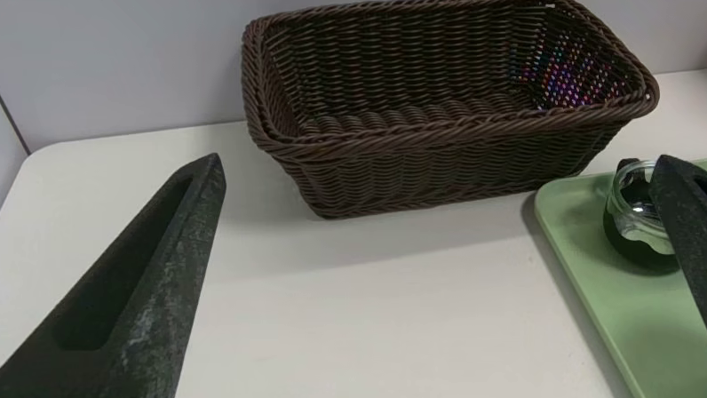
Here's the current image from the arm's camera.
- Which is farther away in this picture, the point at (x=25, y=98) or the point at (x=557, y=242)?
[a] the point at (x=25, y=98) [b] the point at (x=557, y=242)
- [a] the point at (x=25, y=98)
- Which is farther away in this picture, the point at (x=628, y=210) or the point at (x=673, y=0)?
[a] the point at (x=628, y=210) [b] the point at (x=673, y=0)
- [b] the point at (x=673, y=0)
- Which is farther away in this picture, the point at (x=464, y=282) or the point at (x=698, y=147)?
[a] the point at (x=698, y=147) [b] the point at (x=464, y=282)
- [a] the point at (x=698, y=147)
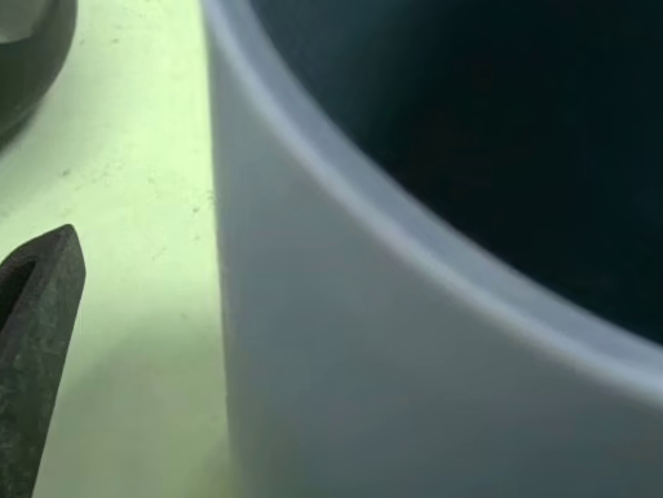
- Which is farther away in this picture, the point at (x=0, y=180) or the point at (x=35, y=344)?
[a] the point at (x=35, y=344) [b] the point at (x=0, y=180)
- [b] the point at (x=0, y=180)
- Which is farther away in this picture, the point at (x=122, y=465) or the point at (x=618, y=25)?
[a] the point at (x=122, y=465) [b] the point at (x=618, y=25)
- [a] the point at (x=122, y=465)
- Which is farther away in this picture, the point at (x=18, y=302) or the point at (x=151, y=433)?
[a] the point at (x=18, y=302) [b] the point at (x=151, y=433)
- [b] the point at (x=151, y=433)
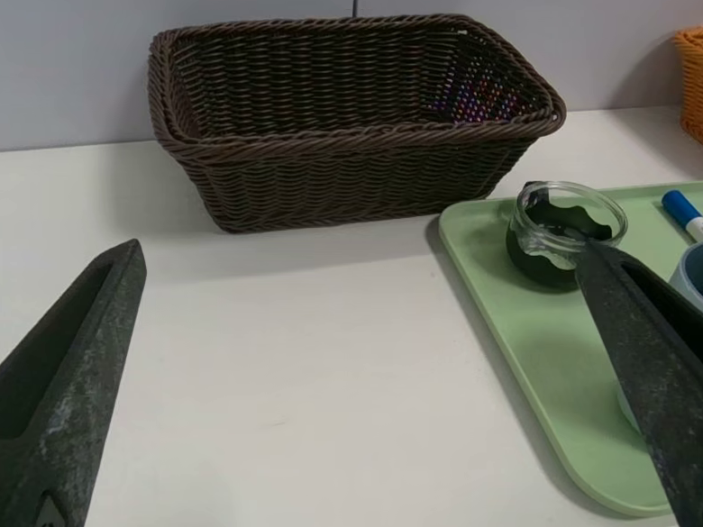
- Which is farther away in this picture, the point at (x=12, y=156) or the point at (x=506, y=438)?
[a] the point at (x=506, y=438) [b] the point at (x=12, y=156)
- [b] the point at (x=12, y=156)
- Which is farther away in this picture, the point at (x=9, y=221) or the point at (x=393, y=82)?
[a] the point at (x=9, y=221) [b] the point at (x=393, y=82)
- [b] the point at (x=393, y=82)
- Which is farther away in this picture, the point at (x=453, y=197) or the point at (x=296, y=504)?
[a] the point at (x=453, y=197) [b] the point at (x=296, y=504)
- [a] the point at (x=453, y=197)
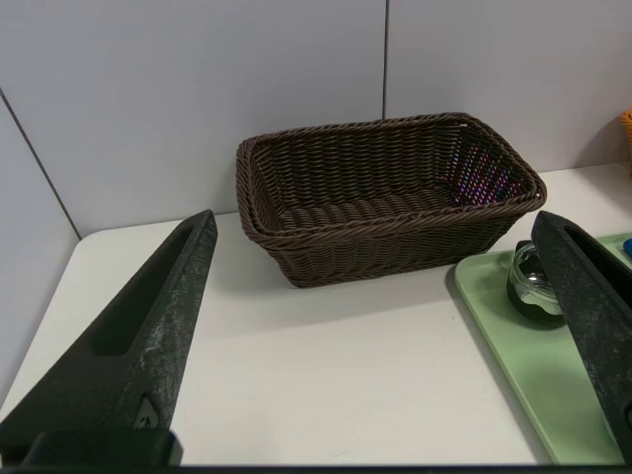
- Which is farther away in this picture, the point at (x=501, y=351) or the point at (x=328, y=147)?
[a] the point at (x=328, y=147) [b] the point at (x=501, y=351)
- [a] the point at (x=328, y=147)
